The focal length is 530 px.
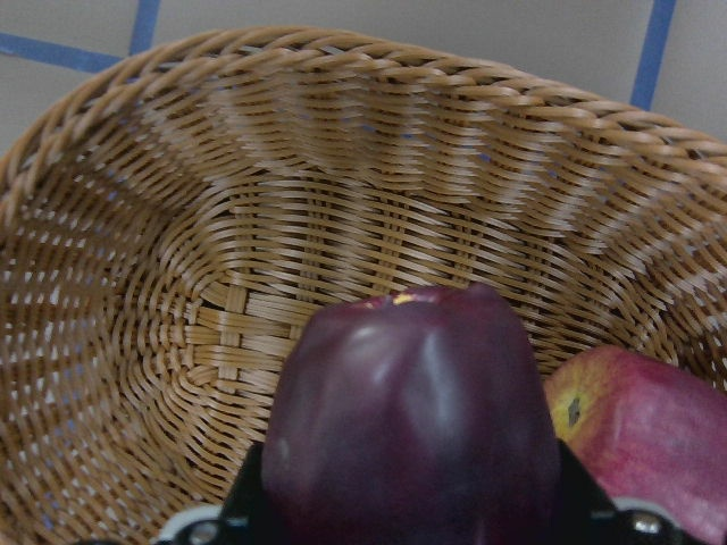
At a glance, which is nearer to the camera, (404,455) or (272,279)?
(404,455)

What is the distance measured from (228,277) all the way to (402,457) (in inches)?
5.61

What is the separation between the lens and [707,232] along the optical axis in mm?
206

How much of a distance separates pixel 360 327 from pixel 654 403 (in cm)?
10.6

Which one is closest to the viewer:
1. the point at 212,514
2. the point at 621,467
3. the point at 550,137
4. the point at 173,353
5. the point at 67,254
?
the point at 212,514

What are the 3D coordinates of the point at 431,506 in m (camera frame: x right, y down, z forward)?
(0.016, 0.057, 0.128)

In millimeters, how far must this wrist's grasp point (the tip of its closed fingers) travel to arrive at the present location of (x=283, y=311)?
103

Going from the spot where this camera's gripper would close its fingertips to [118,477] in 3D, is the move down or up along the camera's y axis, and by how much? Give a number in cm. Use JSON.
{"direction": "down", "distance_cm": 3.2}

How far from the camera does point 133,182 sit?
0.217m

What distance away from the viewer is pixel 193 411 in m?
0.243

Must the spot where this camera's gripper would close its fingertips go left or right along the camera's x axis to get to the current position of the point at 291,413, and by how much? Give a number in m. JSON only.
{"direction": "left", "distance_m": 0.031}

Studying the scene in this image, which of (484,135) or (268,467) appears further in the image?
(484,135)

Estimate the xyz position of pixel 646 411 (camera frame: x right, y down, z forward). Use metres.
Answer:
(0.091, 0.045, 0.171)

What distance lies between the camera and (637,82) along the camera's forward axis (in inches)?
9.71

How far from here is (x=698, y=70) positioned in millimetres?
246

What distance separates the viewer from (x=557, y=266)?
0.806ft

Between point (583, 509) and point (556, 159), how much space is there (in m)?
0.131

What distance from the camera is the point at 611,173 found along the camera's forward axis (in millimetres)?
202

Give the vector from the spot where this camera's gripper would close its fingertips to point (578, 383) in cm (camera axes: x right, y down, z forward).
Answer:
(6.9, -1.6, 4.0)

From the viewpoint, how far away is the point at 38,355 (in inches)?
8.48

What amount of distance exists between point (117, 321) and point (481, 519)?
0.607 feet

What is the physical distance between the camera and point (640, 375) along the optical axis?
18.0 cm

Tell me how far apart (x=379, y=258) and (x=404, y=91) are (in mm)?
77

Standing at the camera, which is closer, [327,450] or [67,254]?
[327,450]

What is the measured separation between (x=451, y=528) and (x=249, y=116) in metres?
0.162

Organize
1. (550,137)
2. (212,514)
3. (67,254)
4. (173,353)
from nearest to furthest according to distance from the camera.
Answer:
(212,514)
(550,137)
(67,254)
(173,353)

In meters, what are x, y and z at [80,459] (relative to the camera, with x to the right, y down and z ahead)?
(-0.121, 0.079, 0.222)
